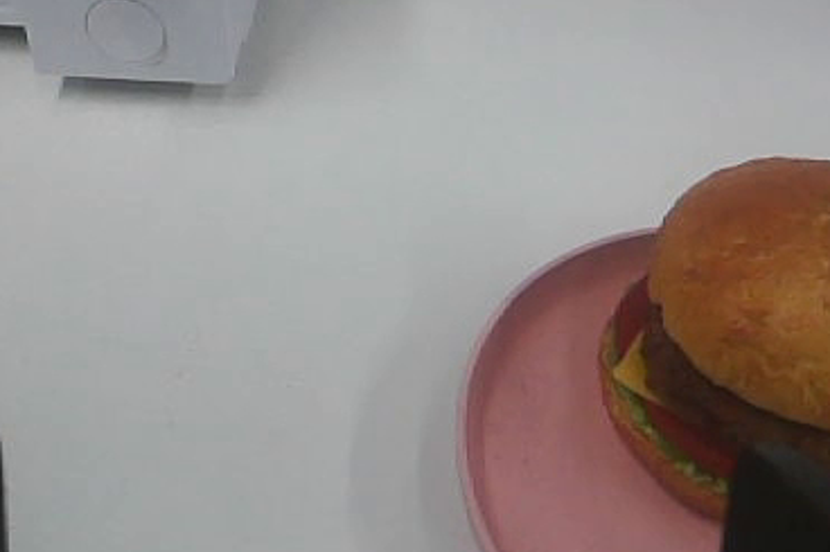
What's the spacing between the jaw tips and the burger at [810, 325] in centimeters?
24.0
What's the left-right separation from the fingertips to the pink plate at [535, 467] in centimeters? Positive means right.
+5.9
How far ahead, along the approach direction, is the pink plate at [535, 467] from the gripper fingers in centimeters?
22.7
